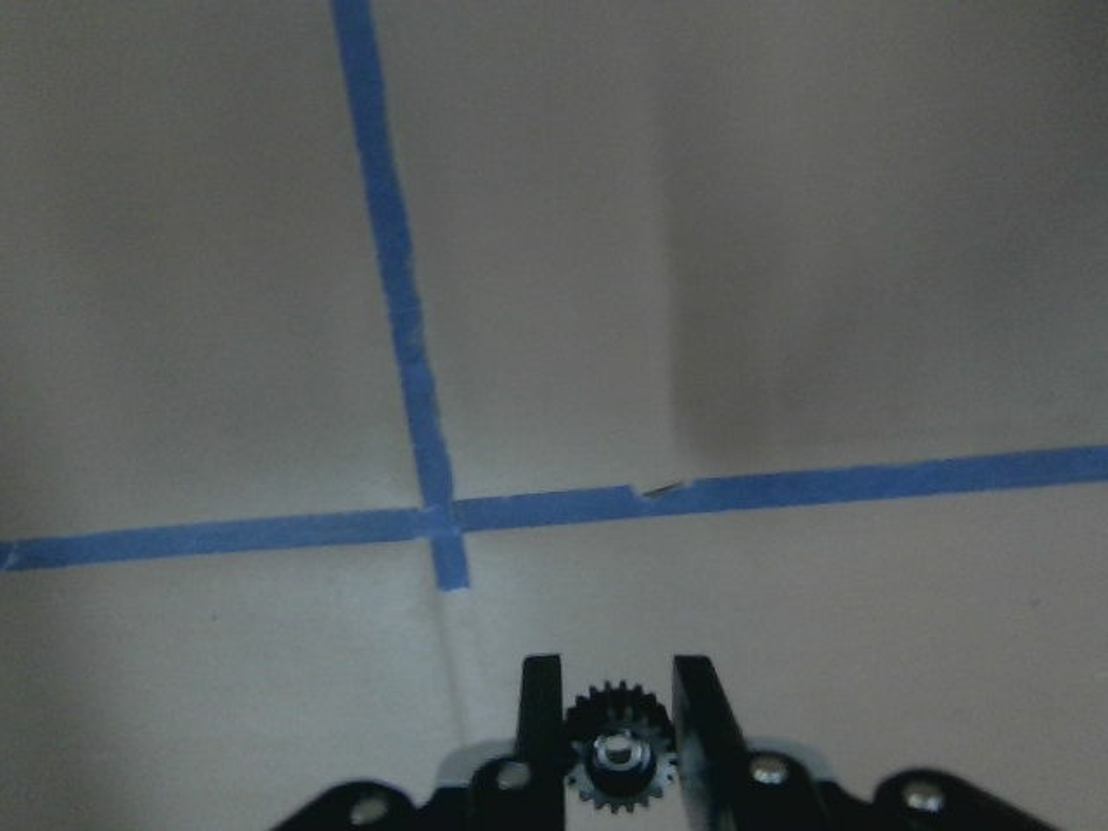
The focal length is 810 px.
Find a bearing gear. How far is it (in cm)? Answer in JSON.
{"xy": [617, 727], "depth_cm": 13.8}
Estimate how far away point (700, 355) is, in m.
0.211
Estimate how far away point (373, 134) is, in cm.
20.5
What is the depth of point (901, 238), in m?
0.199
